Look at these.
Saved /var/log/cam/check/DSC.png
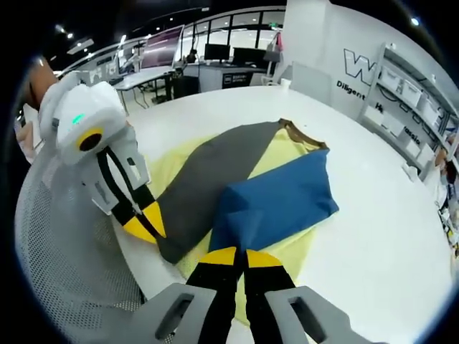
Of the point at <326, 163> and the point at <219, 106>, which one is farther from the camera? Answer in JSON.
{"answer": "point at <219, 106>"}
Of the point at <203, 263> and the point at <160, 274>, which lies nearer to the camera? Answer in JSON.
{"answer": "point at <203, 263>"}
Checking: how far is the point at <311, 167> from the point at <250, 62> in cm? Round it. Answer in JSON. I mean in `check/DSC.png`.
{"answer_cm": 284}
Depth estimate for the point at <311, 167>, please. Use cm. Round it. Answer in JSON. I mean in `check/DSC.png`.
{"answer_cm": 29}
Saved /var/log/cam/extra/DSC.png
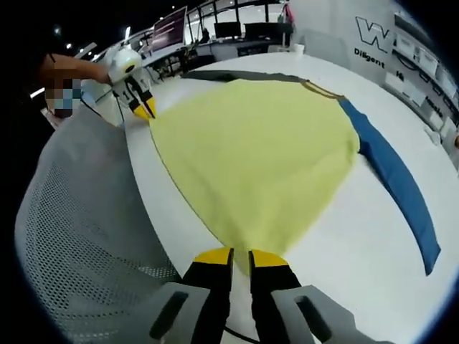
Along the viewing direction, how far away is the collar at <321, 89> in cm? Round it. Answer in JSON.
{"answer_cm": 32}
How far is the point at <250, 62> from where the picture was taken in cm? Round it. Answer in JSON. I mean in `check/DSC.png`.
{"answer_cm": 218}
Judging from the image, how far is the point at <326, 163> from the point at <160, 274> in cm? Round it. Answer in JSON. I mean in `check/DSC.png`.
{"answer_cm": 38}
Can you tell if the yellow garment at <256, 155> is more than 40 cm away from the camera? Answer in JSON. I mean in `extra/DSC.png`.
{"answer": false}
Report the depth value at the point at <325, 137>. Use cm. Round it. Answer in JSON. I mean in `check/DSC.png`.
{"answer_cm": 44}
